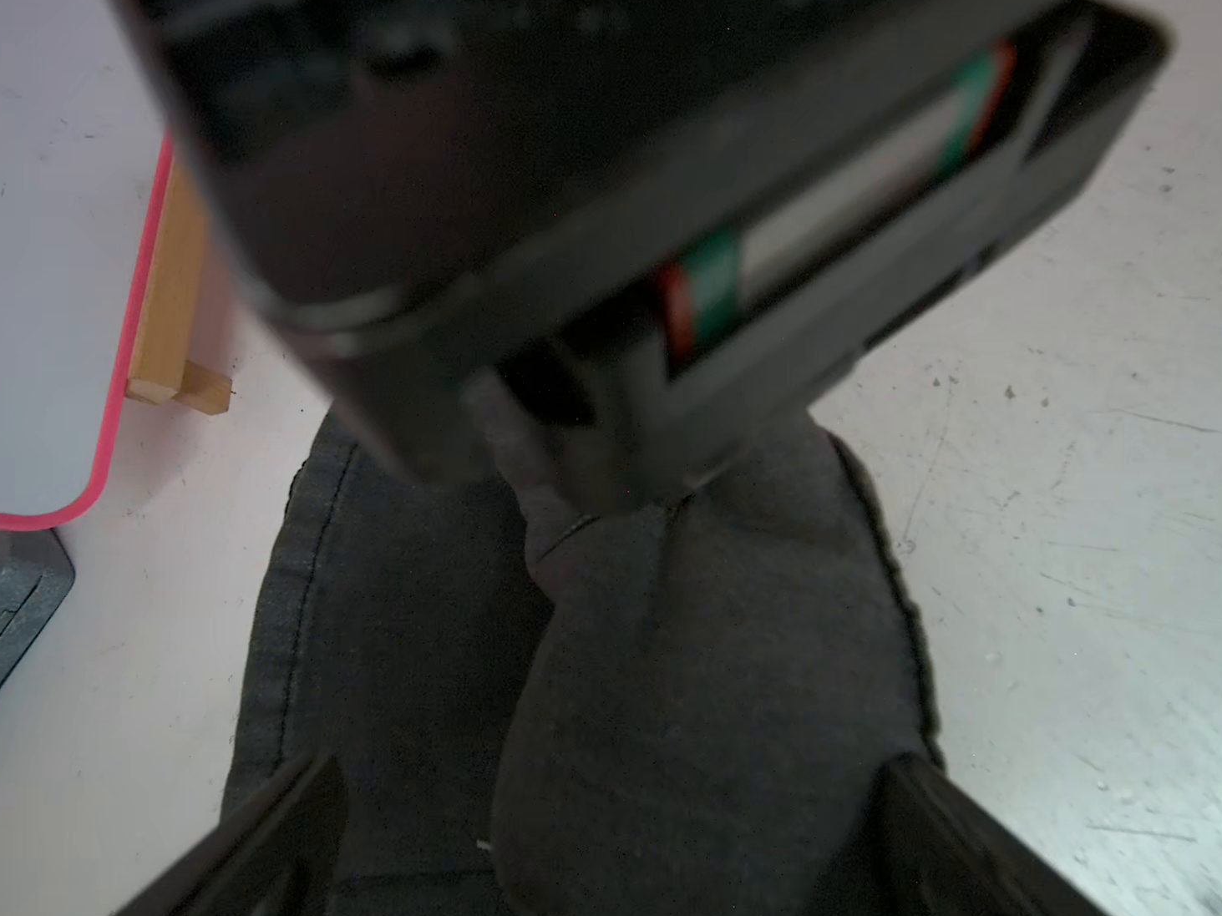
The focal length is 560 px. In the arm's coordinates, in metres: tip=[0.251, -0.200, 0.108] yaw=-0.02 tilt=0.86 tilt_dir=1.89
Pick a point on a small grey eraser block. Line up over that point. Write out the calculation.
Small grey eraser block: at (15, 587)
Where the gripper would land: (711, 731)
Offset right in the picture ~ -0.374 m
Offset up in the picture ~ 0.060 m
Picture right, in the arm's axes = (cos(yaw), sin(yaw)) = (cos(-0.02), sin(-0.02)) = (1.000, -0.020)
Picture up, in the arm's axes = (-sin(yaw), cos(yaw)) = (0.020, 1.000)
Move = offset right * picture right + offset up * picture up = -0.374 * (1.000, -0.020) + 0.060 * (0.020, 1.000) = (-0.373, 0.067) m
Target = tip + move = (0.251, -0.200) + (-0.373, 0.067) = (-0.122, -0.133) m
Length of the move = sqrt((-0.373)**2 + 0.067**2) = 0.379 m
Lined up before the move (within 0.02 m)? 0.379 >= 0.02, so no
